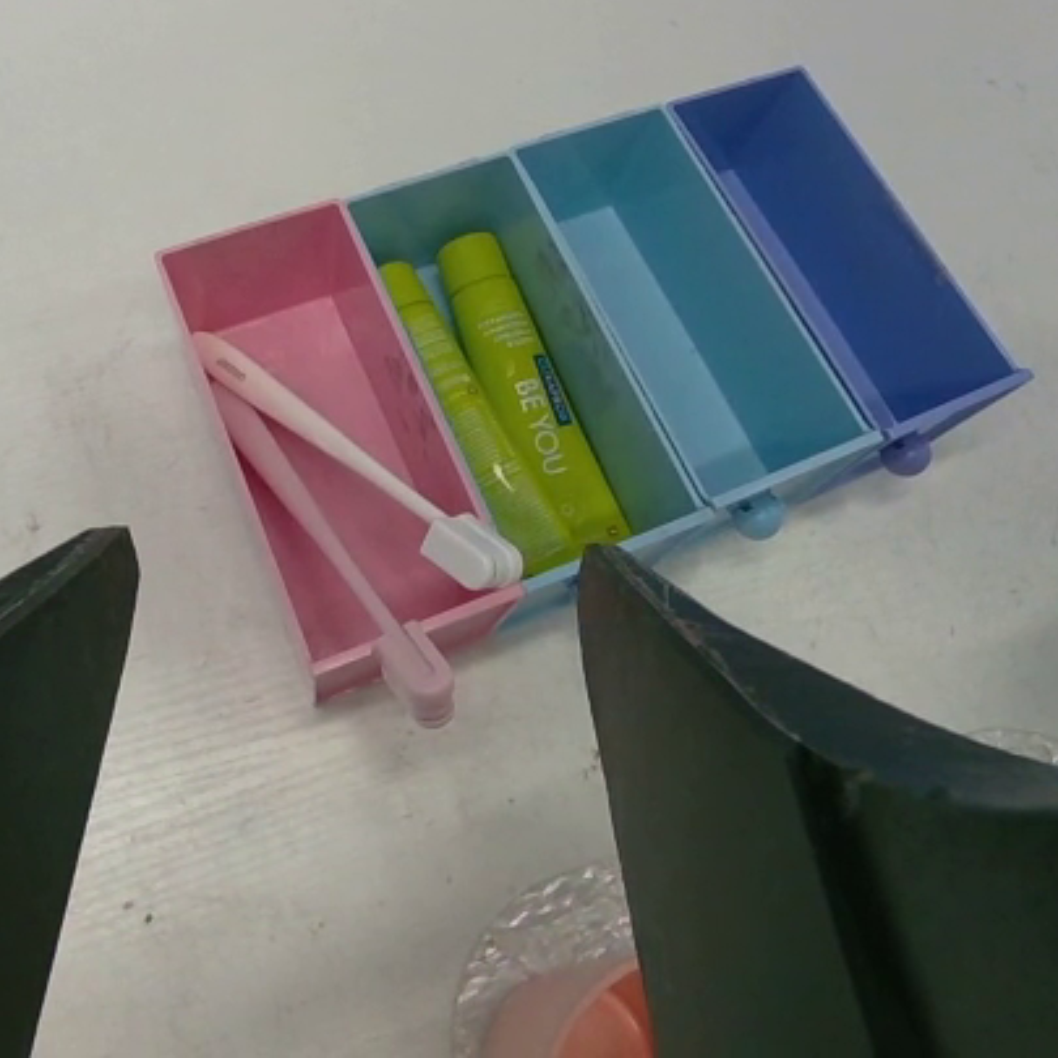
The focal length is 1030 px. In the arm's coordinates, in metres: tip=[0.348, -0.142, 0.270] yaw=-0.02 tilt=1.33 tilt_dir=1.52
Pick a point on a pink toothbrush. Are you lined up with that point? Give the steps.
Pink toothbrush: pixel (419, 672)
Going straight down, the gripper lands at: (293, 780)
Offset right in the picture ~ 0.033 m
Offset up in the picture ~ 0.021 m
Picture right, in the arm's axes = (cos(yaw), sin(yaw)) = (cos(-0.02), sin(-0.02)) = (1.000, -0.020)
Picture up, in the arm's axes = (-sin(yaw), cos(yaw)) = (0.020, 1.000)
Move = offset right * picture right + offset up * picture up = 0.033 * (1.000, -0.020) + 0.021 * (0.020, 1.000) = (0.033, 0.020) m
Target = tip + move = (0.348, -0.142) + (0.033, 0.020) = (0.381, -0.122) m
Length of the move = sqrt(0.033**2 + 0.020**2) = 0.039 m
Lined up (within 0.02 m)? 0.039 >= 0.02, so no
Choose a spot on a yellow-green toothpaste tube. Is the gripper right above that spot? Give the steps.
Yellow-green toothpaste tube: pixel (505, 351)
Going straight down, the gripper lands at: (293, 780)
Offset right in the picture ~ 0.077 m
Offset up in the picture ~ 0.167 m
Picture right, in the arm's axes = (cos(yaw), sin(yaw)) = (cos(-0.02), sin(-0.02)) = (1.000, -0.020)
Picture up, in the arm's axes = (-sin(yaw), cos(yaw)) = (0.020, 1.000)
Move = offset right * picture right + offset up * picture up = 0.077 * (1.000, -0.020) + 0.167 * (0.020, 1.000) = (0.080, 0.165) m
Target = tip + move = (0.348, -0.142) + (0.080, 0.165) = (0.428, 0.023) m
Length of the move = sqrt(0.080**2 + 0.165**2) = 0.183 m
Lined up (within 0.02 m)? 0.183 >= 0.02, so no
